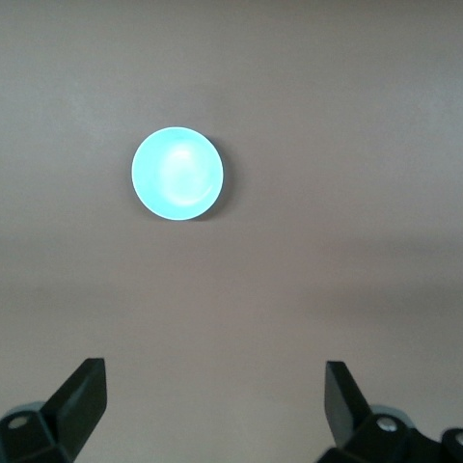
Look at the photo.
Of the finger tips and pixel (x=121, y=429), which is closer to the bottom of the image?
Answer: pixel (x=121, y=429)
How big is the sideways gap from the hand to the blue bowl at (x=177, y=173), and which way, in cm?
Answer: 7.7 cm to the left
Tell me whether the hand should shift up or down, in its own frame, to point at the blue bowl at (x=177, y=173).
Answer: up
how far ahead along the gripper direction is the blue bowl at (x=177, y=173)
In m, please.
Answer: 0.373 m
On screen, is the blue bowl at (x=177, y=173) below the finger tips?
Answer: no
